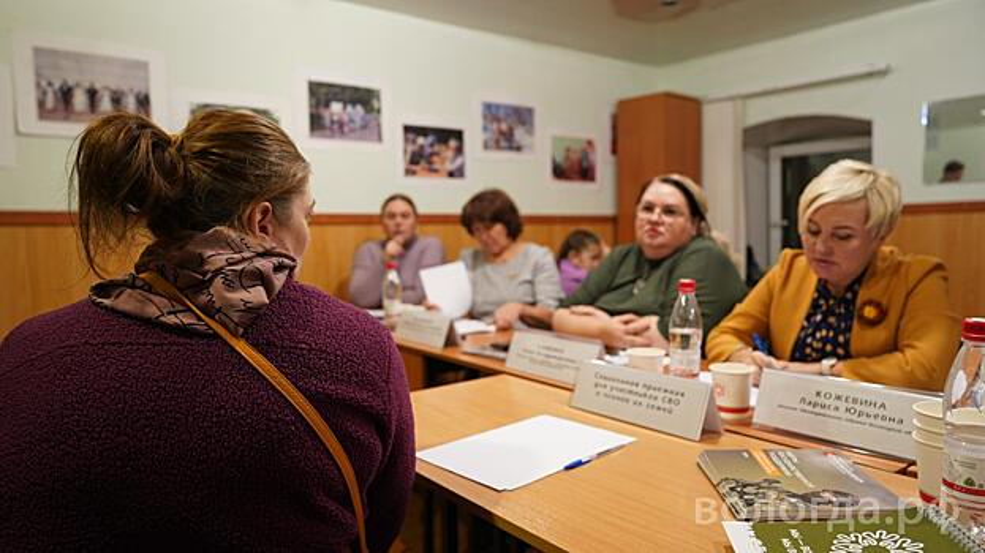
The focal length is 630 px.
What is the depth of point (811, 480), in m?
0.949
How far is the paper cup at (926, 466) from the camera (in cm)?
87.8
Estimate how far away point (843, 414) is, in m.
1.181
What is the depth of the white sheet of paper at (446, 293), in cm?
293.6
